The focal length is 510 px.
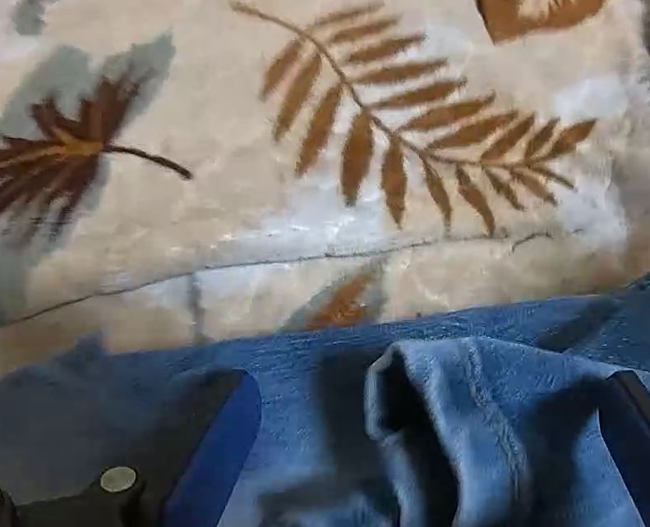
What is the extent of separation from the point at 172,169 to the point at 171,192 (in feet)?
0.04

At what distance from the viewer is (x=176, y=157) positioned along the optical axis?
0.20 m

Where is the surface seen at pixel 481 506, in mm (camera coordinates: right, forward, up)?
(33, 101, -56)

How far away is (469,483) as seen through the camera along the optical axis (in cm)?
10.1

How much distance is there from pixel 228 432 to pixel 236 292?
0.09m

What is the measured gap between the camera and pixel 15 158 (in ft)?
0.64

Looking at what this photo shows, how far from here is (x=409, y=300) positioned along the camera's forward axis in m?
0.19

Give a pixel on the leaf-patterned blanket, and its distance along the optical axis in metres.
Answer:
(346, 88), 0.225 metres

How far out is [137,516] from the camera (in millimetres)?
71

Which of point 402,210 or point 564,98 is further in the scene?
point 564,98

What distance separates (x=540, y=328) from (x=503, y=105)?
5.03 inches

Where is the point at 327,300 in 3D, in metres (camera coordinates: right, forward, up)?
(0.001, 0.183, -0.014)

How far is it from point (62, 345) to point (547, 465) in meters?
0.16

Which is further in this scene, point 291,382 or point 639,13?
point 639,13

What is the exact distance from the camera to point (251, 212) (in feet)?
0.64

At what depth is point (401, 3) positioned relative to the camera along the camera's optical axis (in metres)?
0.25

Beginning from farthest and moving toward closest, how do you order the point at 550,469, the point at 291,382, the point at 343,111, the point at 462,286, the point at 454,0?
1. the point at 454,0
2. the point at 343,111
3. the point at 462,286
4. the point at 291,382
5. the point at 550,469

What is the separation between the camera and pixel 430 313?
0.593 feet
